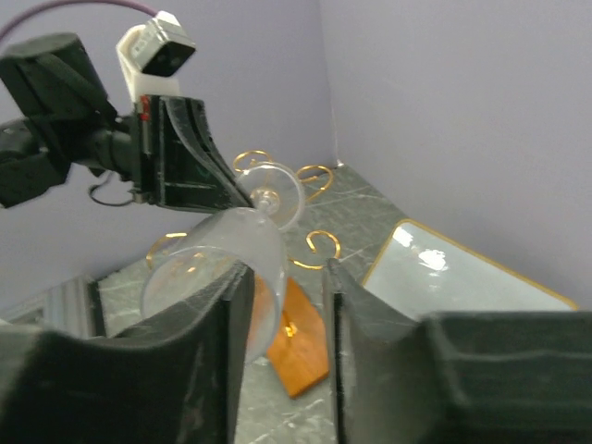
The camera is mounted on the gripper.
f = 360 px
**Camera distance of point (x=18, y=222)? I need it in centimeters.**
Approximately 72.7cm.

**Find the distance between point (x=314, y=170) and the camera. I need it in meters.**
Approximately 1.040m.

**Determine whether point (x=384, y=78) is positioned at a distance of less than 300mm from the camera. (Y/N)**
N.

